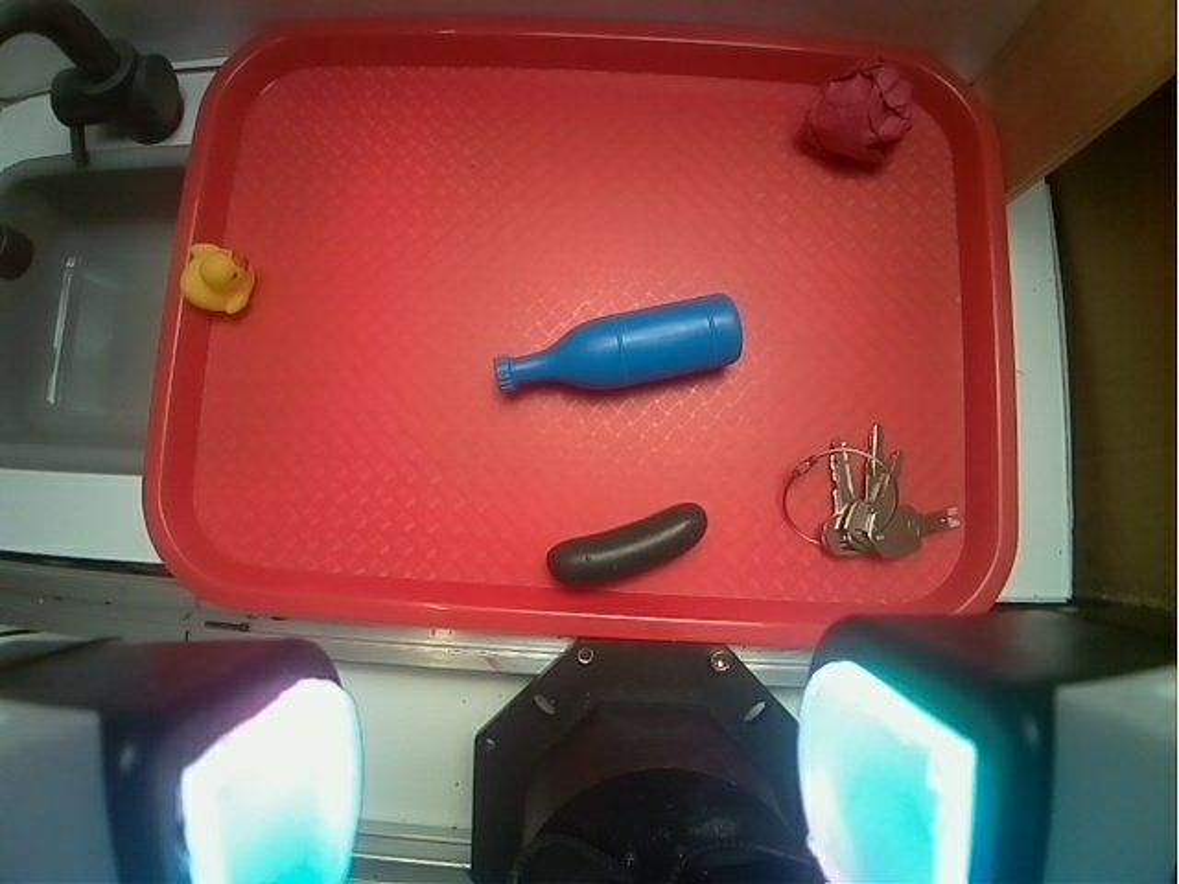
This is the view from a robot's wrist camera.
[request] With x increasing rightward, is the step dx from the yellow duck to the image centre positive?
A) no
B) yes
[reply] B) yes
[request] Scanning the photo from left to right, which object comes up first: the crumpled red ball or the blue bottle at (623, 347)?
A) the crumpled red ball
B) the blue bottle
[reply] B) the blue bottle
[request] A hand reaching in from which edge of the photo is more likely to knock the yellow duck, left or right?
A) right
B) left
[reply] B) left
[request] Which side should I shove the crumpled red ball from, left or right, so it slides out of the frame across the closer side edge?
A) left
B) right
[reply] A) left
